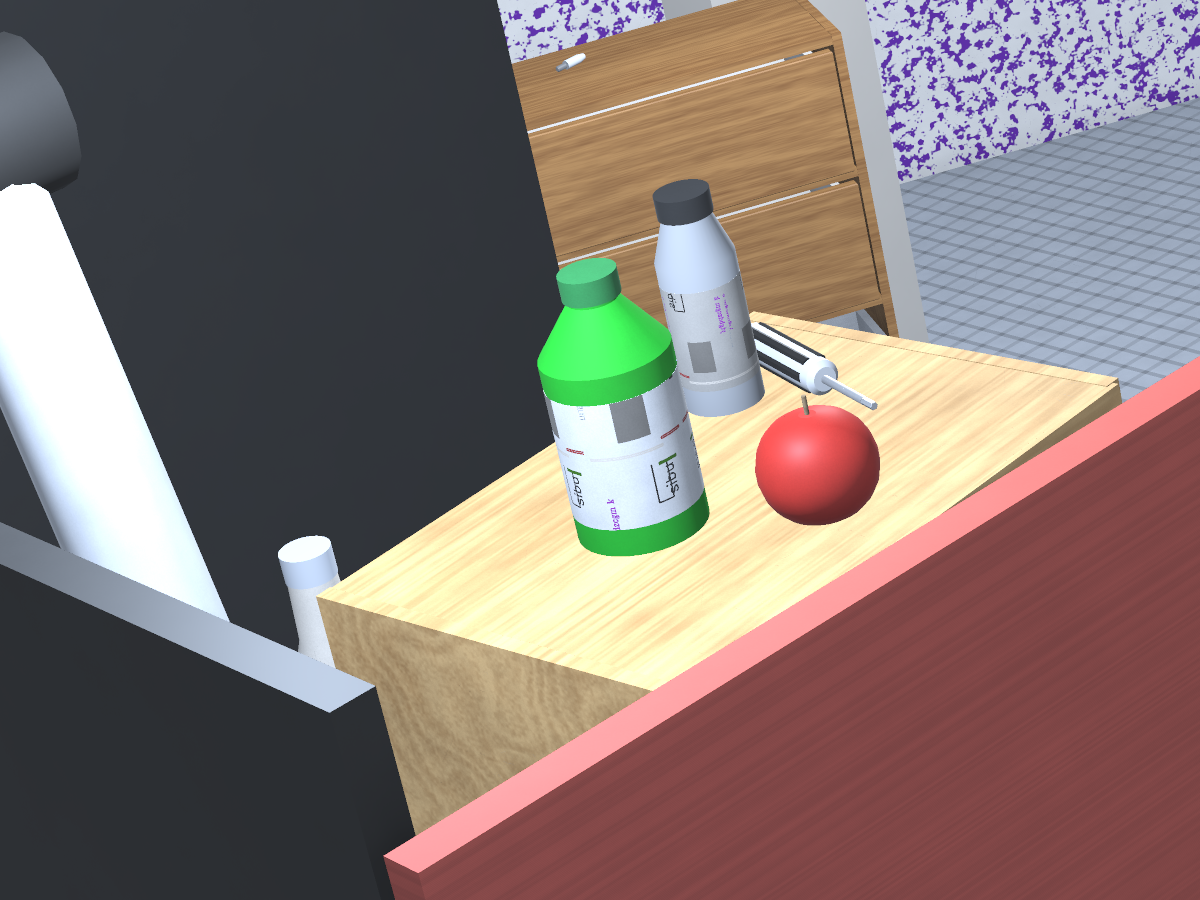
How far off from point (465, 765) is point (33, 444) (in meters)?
0.267

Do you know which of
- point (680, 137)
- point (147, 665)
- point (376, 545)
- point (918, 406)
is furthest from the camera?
point (680, 137)

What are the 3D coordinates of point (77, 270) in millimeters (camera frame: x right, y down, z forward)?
(-254, -87, 1836)

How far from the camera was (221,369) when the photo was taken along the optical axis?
8.061ft

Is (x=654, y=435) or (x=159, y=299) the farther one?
(x=159, y=299)

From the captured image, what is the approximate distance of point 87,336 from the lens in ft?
6.000

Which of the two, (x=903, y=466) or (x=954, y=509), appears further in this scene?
(x=903, y=466)

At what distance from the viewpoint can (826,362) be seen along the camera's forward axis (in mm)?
1986

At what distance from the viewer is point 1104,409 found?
1928 mm

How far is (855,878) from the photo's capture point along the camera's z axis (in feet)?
4.631

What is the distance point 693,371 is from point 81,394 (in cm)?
34.2

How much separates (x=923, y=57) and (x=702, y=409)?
9.367 feet

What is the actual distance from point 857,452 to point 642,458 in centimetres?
10.6

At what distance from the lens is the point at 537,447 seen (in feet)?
8.672

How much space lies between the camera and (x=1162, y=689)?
1502 mm

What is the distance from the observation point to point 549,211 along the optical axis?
11.242ft

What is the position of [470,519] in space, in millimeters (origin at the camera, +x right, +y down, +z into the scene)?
(-67, 36, 1948)
